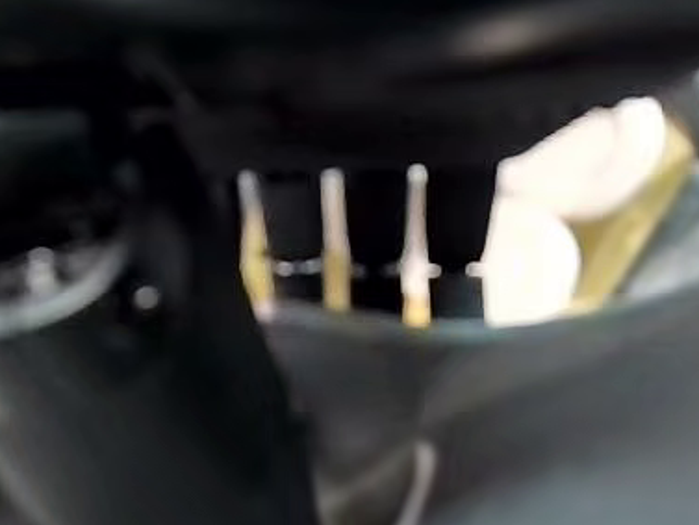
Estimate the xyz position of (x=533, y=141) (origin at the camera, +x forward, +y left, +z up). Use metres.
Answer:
(0.067, -0.022, 0.014)

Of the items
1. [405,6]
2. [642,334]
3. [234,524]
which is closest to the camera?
[405,6]

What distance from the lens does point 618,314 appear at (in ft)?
0.340

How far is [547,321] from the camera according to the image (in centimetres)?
10.7

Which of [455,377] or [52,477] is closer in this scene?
[52,477]

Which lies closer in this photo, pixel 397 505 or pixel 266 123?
pixel 266 123

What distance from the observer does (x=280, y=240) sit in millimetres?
133

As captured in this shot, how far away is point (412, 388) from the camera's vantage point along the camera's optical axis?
0.108 metres

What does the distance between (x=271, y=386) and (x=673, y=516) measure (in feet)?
0.199

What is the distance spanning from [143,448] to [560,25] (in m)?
0.058

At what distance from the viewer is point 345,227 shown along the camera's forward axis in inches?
5.57

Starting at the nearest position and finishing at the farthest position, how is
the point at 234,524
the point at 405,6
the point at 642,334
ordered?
the point at 405,6 → the point at 234,524 → the point at 642,334

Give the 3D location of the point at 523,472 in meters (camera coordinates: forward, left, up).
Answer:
(0.094, -0.030, -0.036)

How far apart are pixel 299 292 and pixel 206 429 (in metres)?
0.078

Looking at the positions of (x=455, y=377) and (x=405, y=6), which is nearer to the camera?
(x=405, y=6)

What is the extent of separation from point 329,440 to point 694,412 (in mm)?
64

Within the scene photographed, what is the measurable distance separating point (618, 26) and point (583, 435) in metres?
0.069

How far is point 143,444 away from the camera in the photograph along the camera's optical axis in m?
0.059

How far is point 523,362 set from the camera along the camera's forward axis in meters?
0.106

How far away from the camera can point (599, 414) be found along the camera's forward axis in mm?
94

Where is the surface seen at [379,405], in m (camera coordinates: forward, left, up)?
(0.108, -0.006, -0.028)

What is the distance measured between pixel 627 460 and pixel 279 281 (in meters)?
0.085

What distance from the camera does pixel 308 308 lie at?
109mm
